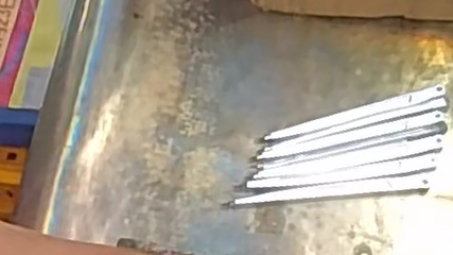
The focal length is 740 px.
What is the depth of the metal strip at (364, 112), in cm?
35.3
